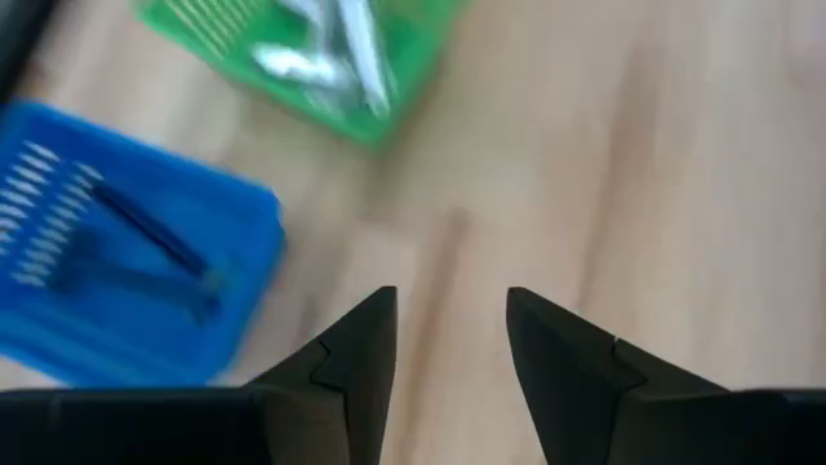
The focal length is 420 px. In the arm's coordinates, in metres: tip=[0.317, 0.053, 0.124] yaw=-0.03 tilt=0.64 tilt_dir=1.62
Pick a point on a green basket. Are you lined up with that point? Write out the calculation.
Green basket: pixel (216, 26)
Going straight down, the gripper lands at: (448, 337)
Error right in the picture ~ -0.141 m
Error up in the picture ~ 0.185 m
Picture right, in the arm's axes = (cos(yaw), sin(yaw)) = (cos(-0.03), sin(-0.03)) = (1.000, -0.030)
Picture up, in the arm's axes = (-sin(yaw), cos(yaw)) = (0.030, 1.000)
Move = error right * picture right + error up * picture up = -0.141 * (1.000, -0.030) + 0.185 * (0.030, 1.000) = (-0.135, 0.189) m
New position = tip + move = (0.317, 0.053) + (-0.135, 0.189) = (0.182, 0.242) m
Length of the move = sqrt((-0.135)**2 + 0.189**2) = 0.232 m
Lined up (within 0.02 m)? 0.232 >= 0.02, so no
